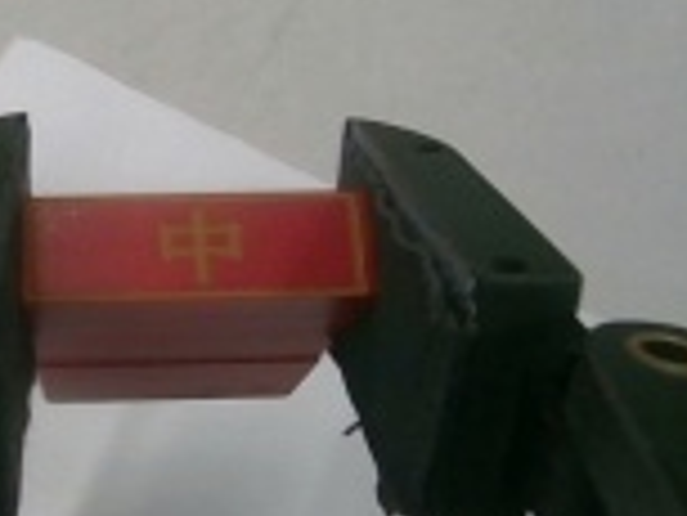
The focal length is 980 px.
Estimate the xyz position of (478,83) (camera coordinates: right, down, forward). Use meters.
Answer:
(0.025, -0.035, 0.208)

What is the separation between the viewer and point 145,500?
15.5cm

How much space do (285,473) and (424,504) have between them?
7.4cm

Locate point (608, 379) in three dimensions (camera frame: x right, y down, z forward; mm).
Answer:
(19, 9, 80)

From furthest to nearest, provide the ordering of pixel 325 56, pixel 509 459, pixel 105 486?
pixel 325 56, pixel 105 486, pixel 509 459

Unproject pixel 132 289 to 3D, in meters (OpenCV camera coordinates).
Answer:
(-0.021, 0.003, 0.096)

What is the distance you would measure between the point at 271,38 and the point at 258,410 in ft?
0.256

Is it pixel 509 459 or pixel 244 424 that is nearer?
pixel 509 459

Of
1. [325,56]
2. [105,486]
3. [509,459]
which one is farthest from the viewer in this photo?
[325,56]

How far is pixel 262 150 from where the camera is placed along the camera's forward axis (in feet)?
0.618

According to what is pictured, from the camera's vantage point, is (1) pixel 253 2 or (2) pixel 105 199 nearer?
(2) pixel 105 199

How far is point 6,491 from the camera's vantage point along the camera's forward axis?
82 millimetres

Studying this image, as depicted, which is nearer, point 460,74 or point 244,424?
point 244,424

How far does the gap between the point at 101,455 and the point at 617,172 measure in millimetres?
116

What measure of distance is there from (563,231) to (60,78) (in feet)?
0.328

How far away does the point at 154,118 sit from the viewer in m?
0.185

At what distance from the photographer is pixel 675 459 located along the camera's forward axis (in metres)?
0.072

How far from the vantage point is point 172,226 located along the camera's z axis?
99mm

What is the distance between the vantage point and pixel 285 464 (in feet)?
0.537

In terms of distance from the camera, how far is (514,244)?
0.298 feet

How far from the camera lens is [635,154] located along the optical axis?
0.690ft

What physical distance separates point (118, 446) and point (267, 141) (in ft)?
0.218

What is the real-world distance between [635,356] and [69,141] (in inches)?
4.86
